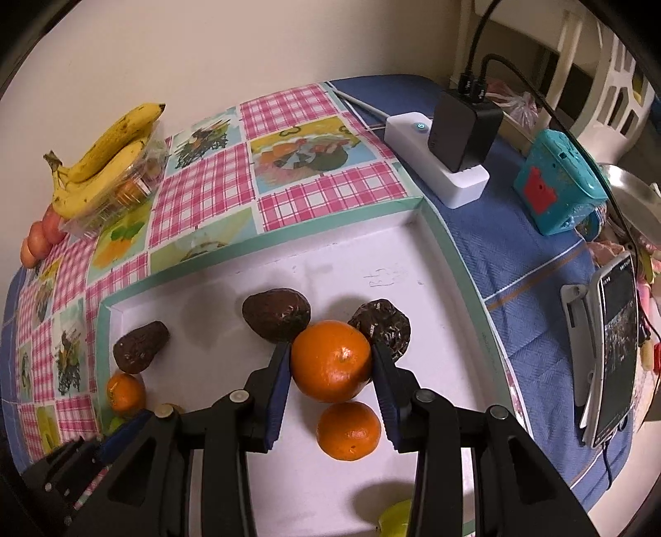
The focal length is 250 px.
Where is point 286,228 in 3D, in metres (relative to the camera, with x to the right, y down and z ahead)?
(-0.028, -0.037, 0.165)

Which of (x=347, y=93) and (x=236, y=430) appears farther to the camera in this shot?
(x=347, y=93)

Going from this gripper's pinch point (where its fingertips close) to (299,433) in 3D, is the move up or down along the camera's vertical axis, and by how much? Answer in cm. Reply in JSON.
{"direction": "down", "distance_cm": 5.9}

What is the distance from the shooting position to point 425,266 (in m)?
0.17

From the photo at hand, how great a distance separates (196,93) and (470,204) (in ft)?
1.34

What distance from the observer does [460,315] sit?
15.4 centimetres

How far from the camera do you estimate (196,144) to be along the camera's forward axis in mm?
283

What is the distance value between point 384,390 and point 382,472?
9.2cm

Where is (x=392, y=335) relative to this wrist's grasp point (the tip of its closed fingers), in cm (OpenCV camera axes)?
(3.3, -0.9, 0.1)

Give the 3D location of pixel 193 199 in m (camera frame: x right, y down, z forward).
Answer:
(-0.140, -0.087, 0.225)

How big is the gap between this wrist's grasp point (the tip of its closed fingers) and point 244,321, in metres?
0.07

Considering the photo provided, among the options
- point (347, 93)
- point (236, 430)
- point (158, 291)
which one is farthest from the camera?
point (347, 93)

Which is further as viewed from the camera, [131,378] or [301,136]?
[301,136]

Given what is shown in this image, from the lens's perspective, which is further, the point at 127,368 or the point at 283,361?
the point at 127,368

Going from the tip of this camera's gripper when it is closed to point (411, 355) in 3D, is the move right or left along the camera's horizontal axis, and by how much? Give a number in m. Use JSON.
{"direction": "right", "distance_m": 0.052}

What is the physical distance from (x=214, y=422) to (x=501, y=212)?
26.0 centimetres

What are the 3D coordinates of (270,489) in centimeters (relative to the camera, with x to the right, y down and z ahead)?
(-4.0, 13.9, 12.6)

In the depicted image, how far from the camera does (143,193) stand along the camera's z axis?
23.9cm

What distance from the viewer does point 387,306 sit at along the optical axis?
0.14m

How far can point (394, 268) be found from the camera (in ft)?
0.58

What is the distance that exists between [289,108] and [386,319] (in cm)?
31.3

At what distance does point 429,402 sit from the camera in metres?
0.07

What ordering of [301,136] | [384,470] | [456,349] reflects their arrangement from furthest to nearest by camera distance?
[301,136] → [456,349] → [384,470]

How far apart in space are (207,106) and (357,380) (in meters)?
0.43

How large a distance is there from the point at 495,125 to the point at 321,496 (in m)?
0.29

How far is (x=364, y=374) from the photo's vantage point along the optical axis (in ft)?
0.33

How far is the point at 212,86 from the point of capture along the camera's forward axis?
27.0 cm
